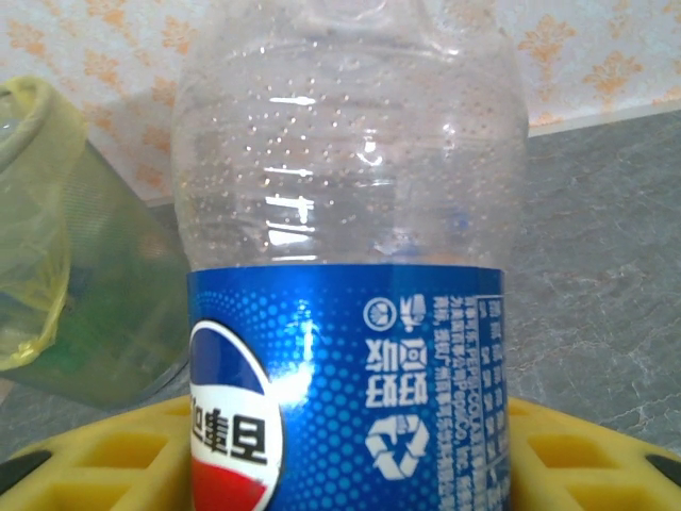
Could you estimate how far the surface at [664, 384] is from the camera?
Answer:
316 millimeters
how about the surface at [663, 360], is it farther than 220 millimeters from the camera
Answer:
Yes
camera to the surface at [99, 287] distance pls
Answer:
376 millimeters
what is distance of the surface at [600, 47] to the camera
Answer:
472 millimeters
